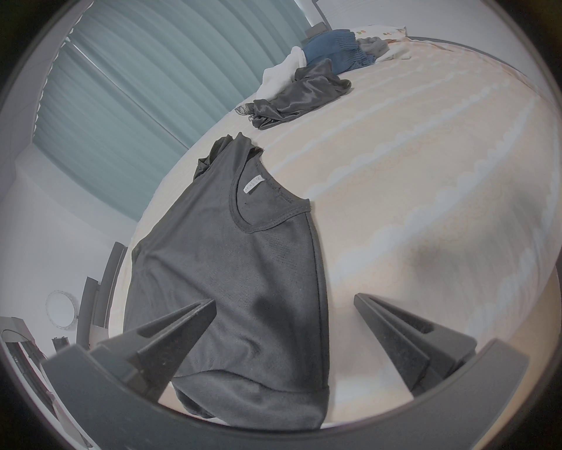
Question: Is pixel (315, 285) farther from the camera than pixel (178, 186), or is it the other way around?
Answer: pixel (178, 186)

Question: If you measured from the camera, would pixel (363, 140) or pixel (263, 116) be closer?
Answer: pixel (363, 140)

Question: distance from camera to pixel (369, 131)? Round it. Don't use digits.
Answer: fourteen centimetres

